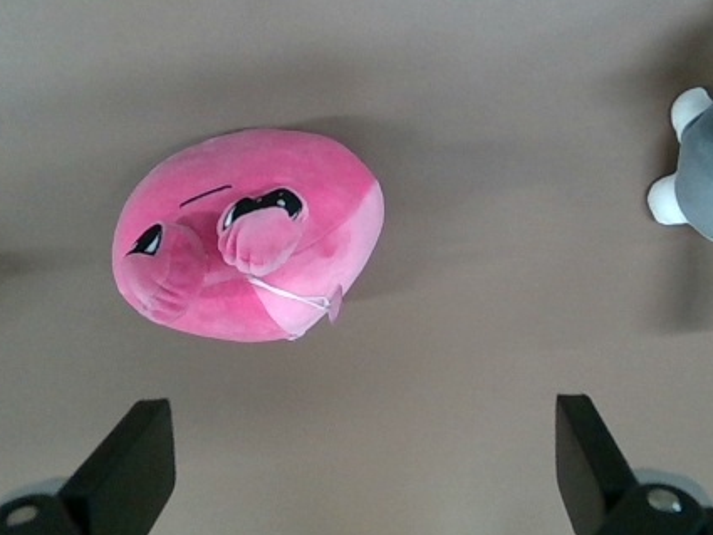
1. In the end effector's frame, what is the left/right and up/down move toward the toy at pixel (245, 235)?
7cm left and 1cm up
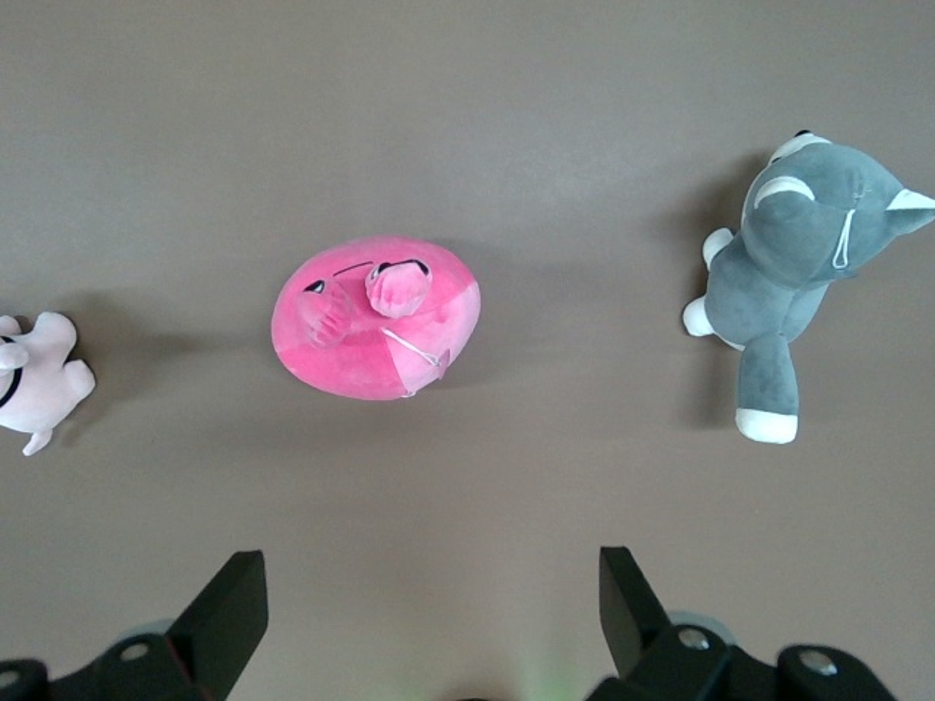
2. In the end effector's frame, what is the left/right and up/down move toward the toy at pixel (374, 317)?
6cm left and 5cm up
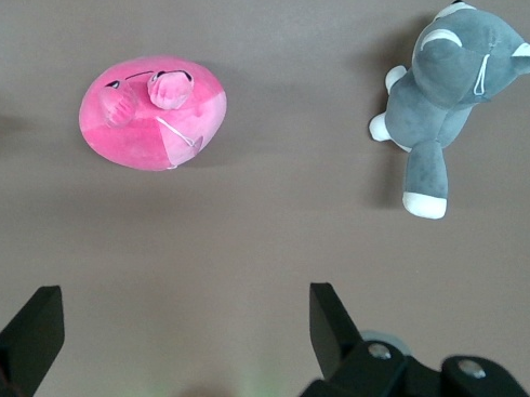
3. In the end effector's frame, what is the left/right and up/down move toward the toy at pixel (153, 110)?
6cm left and 6cm up
